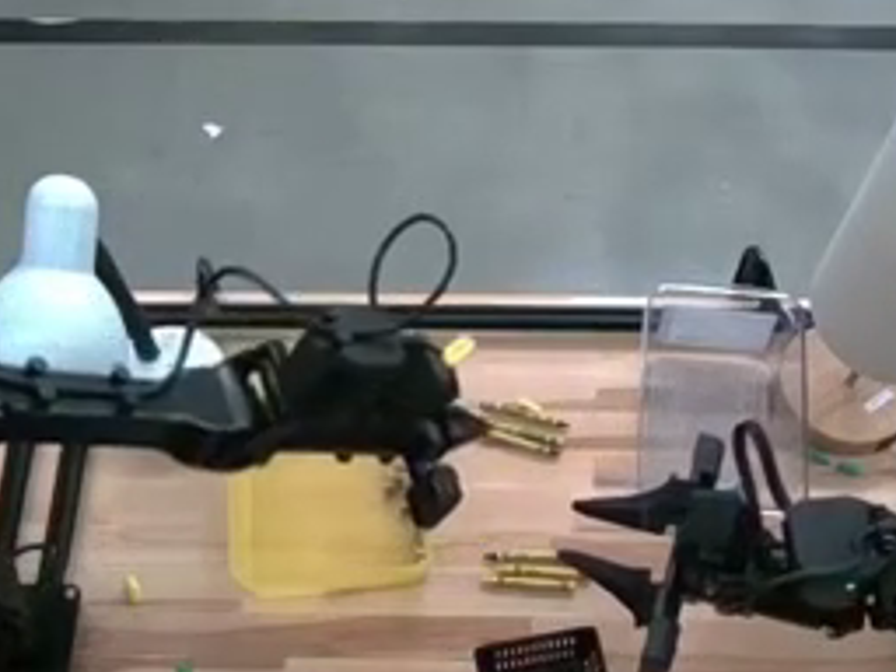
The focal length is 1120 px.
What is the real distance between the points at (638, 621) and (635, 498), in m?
0.09
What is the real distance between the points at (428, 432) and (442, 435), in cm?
1.7
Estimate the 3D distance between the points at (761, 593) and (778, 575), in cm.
1.7
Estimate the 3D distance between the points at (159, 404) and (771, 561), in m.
0.44
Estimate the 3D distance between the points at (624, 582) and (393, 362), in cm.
26.5
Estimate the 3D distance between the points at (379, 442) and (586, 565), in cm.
21.2
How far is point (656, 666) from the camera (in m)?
0.76
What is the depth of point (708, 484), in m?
0.82
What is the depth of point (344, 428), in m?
0.89
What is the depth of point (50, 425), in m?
0.73
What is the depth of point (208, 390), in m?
0.82
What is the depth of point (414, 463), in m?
0.93
